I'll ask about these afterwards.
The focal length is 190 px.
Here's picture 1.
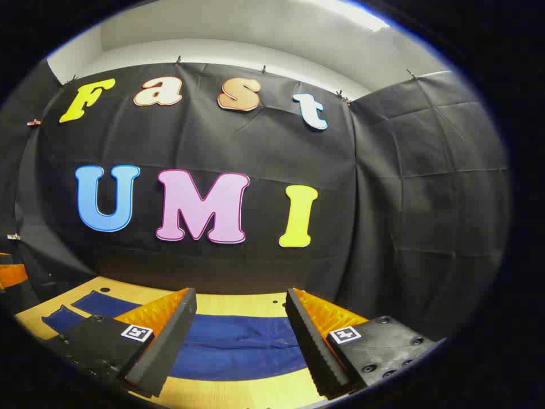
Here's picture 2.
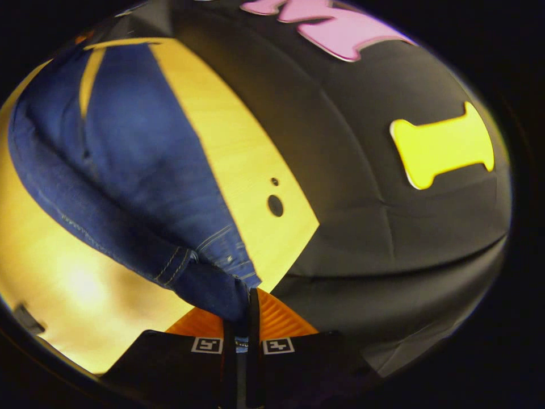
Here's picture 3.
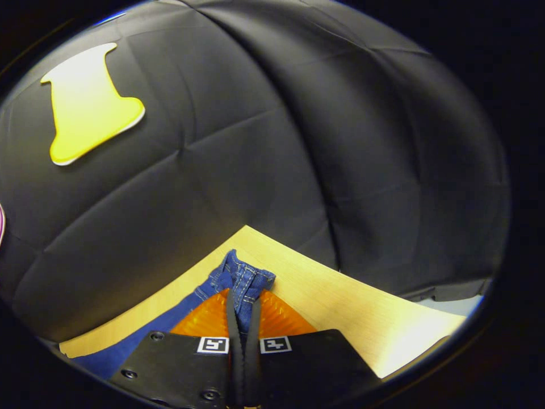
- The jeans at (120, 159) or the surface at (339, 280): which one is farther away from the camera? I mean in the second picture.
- The surface at (339, 280)
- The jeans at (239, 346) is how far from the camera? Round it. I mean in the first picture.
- 14 in
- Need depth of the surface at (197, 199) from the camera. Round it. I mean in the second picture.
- 10 in
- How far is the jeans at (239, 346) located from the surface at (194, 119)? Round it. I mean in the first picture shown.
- 38 in
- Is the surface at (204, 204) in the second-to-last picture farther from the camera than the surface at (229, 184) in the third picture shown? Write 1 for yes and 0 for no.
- 0
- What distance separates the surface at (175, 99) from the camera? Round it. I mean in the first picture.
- 26 in
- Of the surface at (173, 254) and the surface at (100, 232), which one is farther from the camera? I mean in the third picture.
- The surface at (173, 254)
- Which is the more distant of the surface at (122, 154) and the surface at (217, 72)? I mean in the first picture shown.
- The surface at (217, 72)
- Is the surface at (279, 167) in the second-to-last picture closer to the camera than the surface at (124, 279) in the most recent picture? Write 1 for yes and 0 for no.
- 0
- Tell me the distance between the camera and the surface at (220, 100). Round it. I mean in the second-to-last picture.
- 15 in
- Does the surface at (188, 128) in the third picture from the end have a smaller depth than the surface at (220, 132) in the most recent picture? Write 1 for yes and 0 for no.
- 0
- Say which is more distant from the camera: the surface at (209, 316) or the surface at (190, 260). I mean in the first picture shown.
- The surface at (190, 260)
